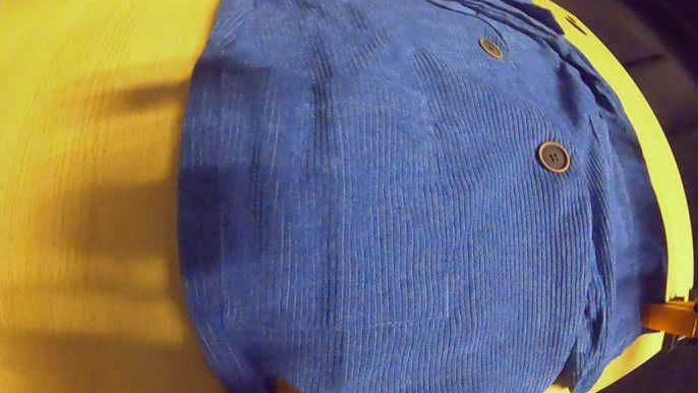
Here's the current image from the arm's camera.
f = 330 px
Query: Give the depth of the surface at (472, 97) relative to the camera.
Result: 19 cm
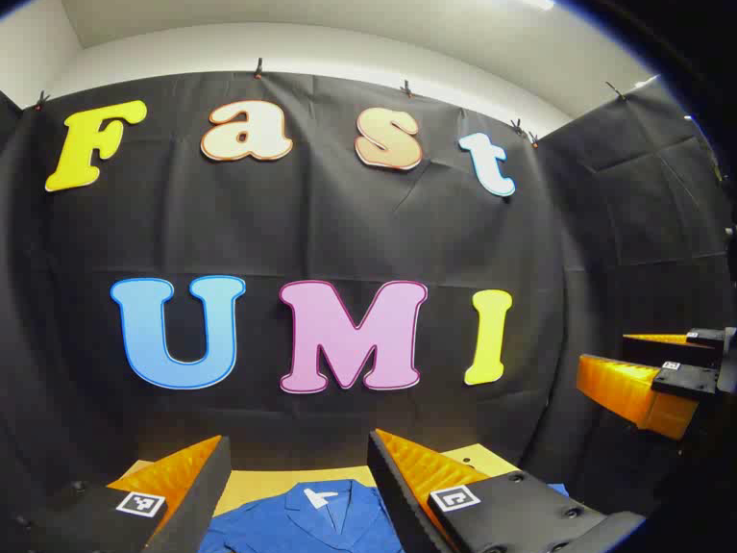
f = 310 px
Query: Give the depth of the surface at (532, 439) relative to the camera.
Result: 91 cm
